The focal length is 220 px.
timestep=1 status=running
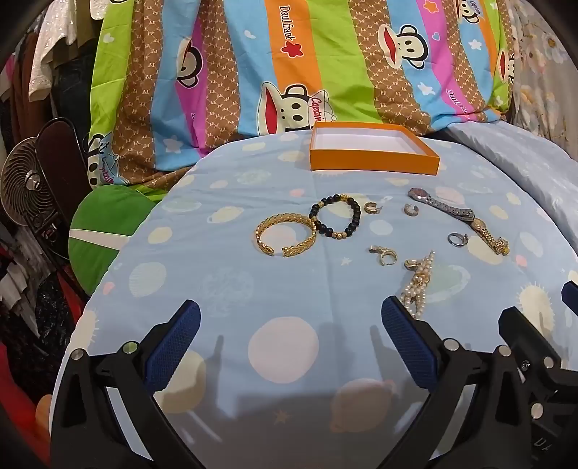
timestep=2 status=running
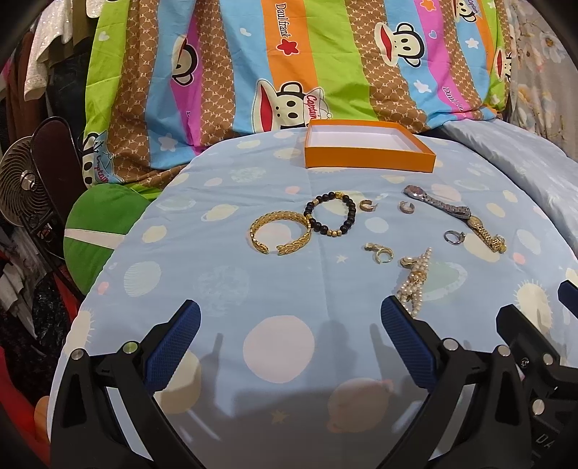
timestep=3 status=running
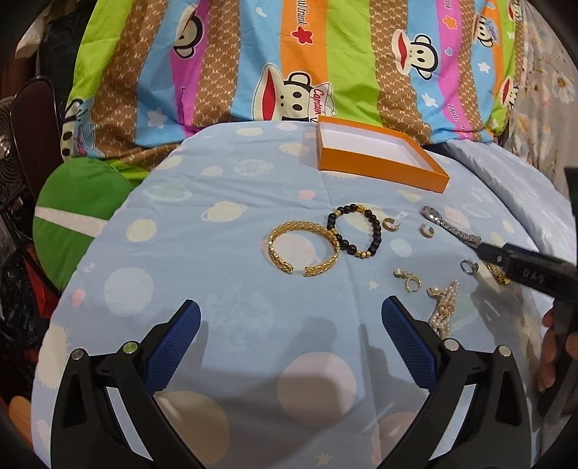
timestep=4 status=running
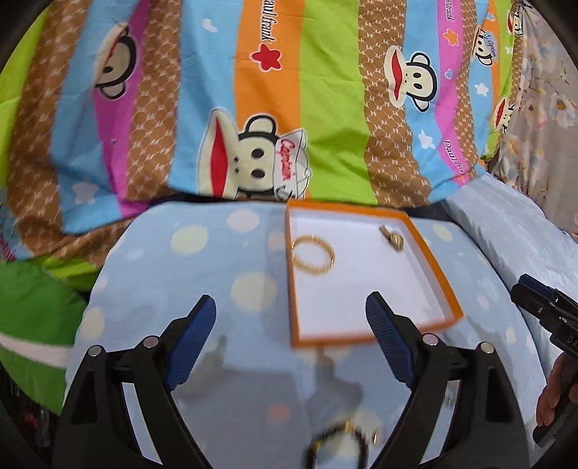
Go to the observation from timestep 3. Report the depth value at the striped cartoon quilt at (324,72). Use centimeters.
~47.5 centimeters
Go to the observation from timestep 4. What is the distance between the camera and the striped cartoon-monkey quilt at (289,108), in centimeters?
~37.8 centimeters
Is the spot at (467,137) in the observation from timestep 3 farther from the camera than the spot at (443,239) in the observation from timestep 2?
Yes
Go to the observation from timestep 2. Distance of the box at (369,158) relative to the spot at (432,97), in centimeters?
~51.7 centimeters
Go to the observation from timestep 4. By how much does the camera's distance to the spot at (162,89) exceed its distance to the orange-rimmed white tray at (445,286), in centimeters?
~8.9 centimeters
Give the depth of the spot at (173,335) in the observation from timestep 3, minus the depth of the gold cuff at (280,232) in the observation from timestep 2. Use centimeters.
-14.1 centimeters
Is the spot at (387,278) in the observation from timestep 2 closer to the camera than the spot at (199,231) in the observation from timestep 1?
Yes
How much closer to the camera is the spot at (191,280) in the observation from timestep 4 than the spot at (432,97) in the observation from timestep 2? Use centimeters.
26.9 centimeters
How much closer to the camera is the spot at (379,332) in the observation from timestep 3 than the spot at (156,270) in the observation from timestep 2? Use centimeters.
6.0 centimeters
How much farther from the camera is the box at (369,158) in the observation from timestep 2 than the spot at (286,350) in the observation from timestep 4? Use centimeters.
10.9 centimeters
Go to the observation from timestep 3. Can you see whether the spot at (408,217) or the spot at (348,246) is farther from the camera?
The spot at (408,217)
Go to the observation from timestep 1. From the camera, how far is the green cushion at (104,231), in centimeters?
~37.2 centimeters
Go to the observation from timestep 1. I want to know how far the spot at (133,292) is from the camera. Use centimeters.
~17.8 centimeters
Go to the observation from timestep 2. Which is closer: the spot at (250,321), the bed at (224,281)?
The spot at (250,321)
